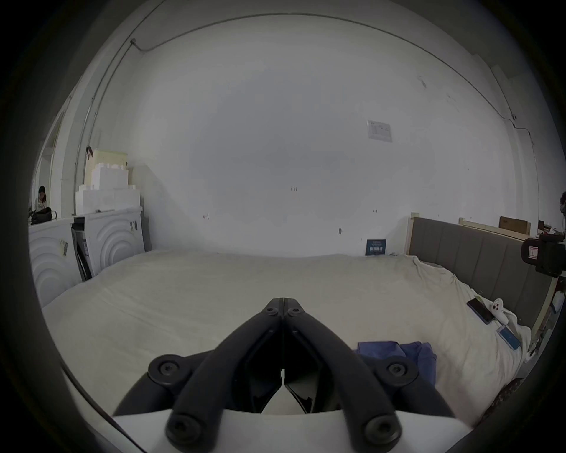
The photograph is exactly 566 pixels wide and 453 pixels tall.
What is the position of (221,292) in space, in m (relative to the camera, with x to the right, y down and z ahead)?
(-0.254, 0.267, 0.616)

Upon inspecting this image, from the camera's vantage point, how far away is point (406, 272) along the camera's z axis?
2.471ft

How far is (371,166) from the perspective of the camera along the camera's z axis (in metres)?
1.068

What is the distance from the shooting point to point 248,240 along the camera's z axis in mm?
1175

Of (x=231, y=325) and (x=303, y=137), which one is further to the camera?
(x=303, y=137)

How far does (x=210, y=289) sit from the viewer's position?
0.632 metres

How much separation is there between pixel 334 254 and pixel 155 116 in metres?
2.008

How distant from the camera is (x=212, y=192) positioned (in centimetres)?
113.3

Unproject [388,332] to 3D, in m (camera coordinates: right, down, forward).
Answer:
(0.322, 0.324, 0.382)

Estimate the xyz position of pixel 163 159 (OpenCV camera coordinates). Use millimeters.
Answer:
(-1020, -574, 1100)

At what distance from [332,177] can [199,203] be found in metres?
0.982

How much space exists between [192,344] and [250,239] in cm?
87.0

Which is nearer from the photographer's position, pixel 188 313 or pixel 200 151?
pixel 188 313

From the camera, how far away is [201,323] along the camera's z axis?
425 millimetres

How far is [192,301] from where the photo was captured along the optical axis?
0.526 metres

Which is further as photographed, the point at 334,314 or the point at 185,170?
the point at 185,170

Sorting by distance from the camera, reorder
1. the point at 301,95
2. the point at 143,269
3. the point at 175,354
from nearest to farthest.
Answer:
the point at 175,354 → the point at 143,269 → the point at 301,95

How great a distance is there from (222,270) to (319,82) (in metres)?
1.505

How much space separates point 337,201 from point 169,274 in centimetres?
112.1

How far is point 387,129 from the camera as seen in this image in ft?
3.327

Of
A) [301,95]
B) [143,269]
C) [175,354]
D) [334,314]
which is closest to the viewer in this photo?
[175,354]

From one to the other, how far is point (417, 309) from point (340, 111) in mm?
1314

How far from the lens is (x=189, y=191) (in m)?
1.137
